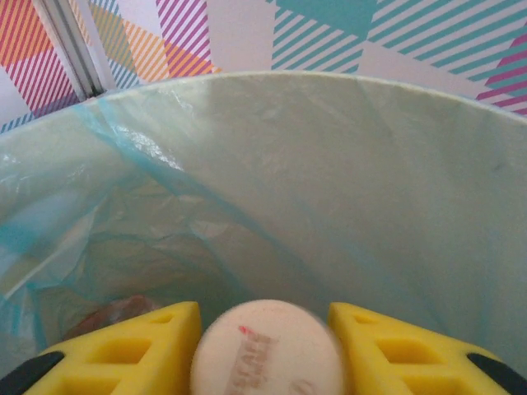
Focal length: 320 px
Prompt: Which way is the bin at <354, 173> from the gripper, left or right?
Response: Right.

Prompt: Say the depth of the bin at <354, 173>.
Response: 134 millimeters.

Prompt: To point directly at the bin at <354, 173>, which way does the arm need to shift in the wrist camera view, upward or downward?
Response: Up.

